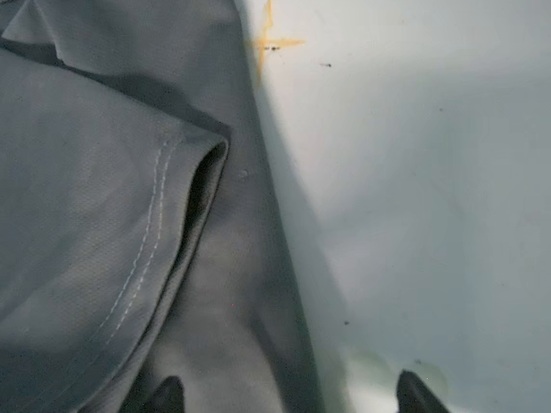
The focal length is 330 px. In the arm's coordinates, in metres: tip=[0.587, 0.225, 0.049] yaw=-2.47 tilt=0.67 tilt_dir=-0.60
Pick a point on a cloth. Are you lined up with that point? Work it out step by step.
Cloth: at (47, 102)
Going straight down, the gripper lands at: (296, 364)
Error right in the image ≈ -0.113 m
Error up in the image ≈ 0.101 m
Image right, in the arm's axes = (cos(yaw), sin(yaw)) = (cos(-2.47), sin(-2.47)) = (-0.783, -0.622)
Image up, in the arm's axes = (-sin(yaw), cos(yaw)) = (0.622, -0.783)
Move = error right × image right + error up × image up = -0.113 × (-0.783, -0.622) + 0.101 × (0.622, -0.783) = (0.151, -0.009) m
Goal = tip + move = (0.587, 0.225) + (0.151, -0.009) = (0.738, 0.216) m
Distance to move = √(0.151² + (-0.009)²) = 0.151 m
Lined up (within 0.02 m)? 0.151 ≥ 0.02, so no
